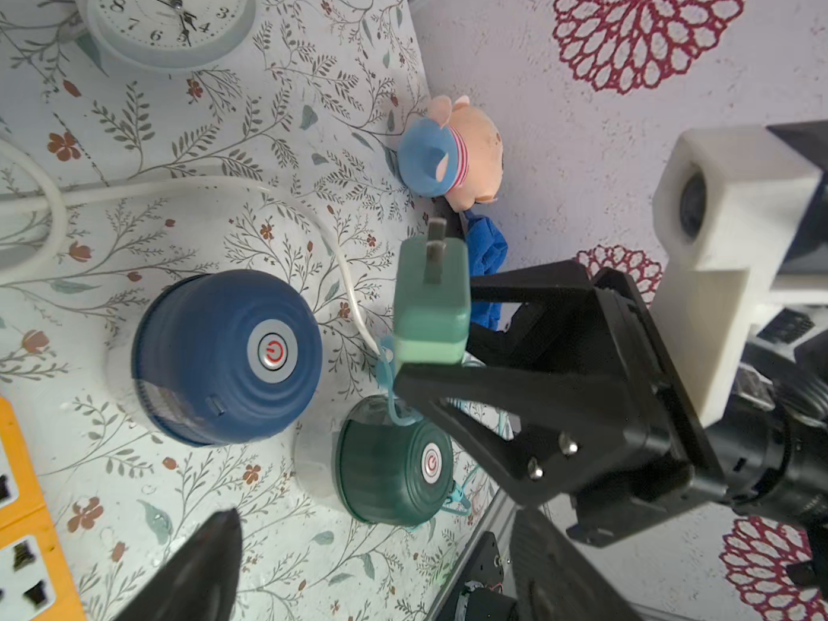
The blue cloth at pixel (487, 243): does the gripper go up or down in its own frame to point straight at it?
down
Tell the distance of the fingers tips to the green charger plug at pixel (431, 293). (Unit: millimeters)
73
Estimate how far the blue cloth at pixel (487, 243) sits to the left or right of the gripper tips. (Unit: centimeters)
right 12.6
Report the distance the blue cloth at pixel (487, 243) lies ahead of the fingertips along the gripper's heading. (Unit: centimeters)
41.3
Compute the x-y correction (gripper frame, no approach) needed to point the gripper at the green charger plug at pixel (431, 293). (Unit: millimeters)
right 16, up 27
